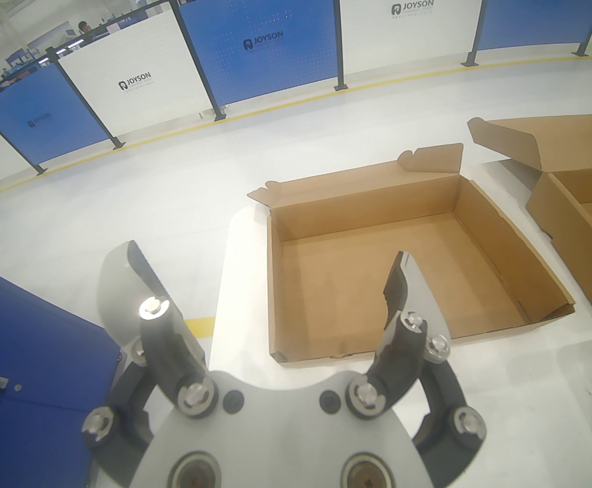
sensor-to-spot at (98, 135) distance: 8.9 ft
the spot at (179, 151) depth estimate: 7.9 ft
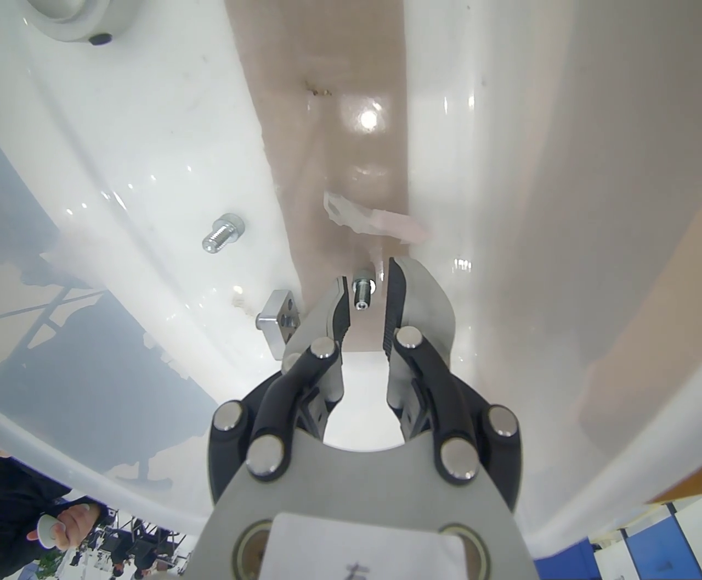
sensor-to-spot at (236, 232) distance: 0.4 ft
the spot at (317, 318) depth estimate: 0.3 ft
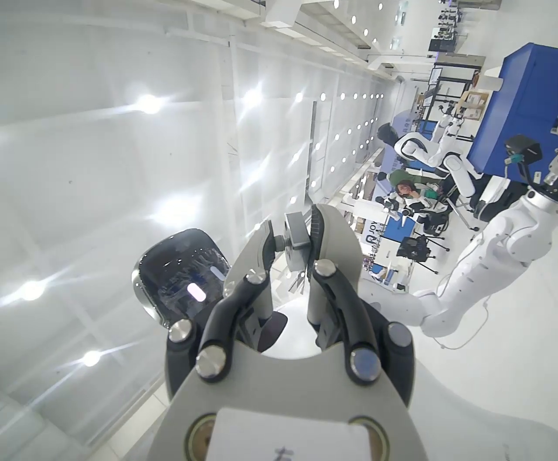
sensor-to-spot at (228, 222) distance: 15.0 ft
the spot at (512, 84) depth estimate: 3.3 ft
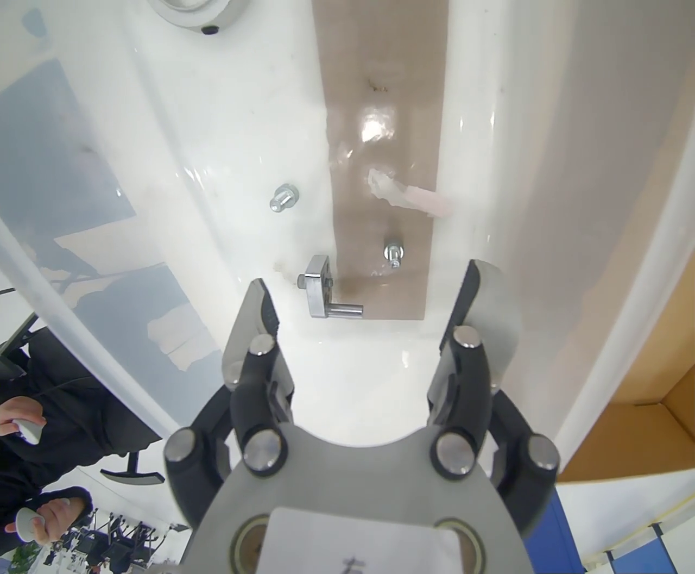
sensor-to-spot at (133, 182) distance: 0.5 ft
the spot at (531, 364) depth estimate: 0.4 ft
